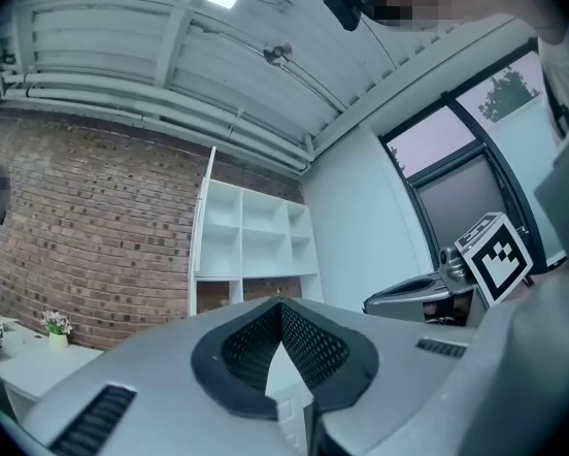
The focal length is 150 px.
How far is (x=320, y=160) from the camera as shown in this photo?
1.93 m

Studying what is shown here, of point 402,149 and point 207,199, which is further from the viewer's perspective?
point 402,149

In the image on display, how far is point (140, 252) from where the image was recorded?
2.737ft

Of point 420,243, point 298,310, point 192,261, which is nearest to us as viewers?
point 298,310

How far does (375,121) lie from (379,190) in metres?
0.82

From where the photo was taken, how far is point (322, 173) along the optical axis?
187.9 centimetres

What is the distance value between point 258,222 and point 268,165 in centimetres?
83.6

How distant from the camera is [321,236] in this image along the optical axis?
5.833 ft

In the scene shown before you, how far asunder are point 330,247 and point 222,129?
5.309 ft

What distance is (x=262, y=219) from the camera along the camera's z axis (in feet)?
4.84

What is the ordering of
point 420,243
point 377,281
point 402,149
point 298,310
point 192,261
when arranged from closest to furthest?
point 298,310, point 192,261, point 420,243, point 377,281, point 402,149

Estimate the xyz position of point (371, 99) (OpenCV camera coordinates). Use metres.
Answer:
(0.943, -1.361, 1.227)

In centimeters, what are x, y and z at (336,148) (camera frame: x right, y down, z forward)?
(64.5, -97.9, 172.0)

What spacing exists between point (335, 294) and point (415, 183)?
1.37m

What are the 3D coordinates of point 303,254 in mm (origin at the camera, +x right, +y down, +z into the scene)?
(182, 252, 1473)

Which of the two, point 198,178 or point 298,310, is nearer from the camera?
point 298,310

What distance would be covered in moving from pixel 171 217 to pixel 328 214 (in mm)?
1536

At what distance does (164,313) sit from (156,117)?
1.63 meters

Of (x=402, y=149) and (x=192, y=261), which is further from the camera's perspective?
(x=402, y=149)

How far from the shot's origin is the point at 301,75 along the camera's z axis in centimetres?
110.9

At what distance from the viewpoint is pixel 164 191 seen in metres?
1.05

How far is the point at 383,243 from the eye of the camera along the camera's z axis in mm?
1210

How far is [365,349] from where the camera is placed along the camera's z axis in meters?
0.05
